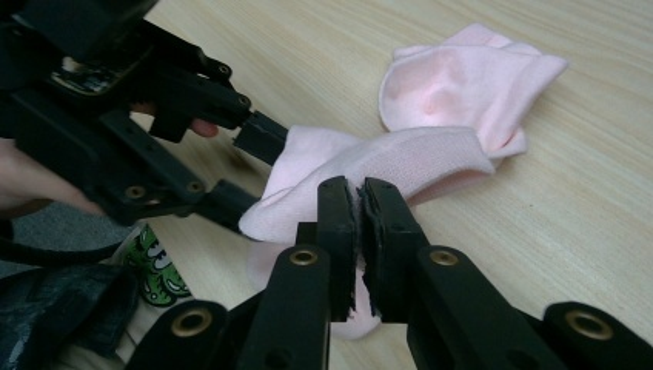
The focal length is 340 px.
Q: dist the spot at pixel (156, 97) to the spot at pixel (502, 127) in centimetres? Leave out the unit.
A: 17
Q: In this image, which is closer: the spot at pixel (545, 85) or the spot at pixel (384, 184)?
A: spot at pixel (384, 184)
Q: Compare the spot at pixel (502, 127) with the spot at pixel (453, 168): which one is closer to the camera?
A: spot at pixel (453, 168)
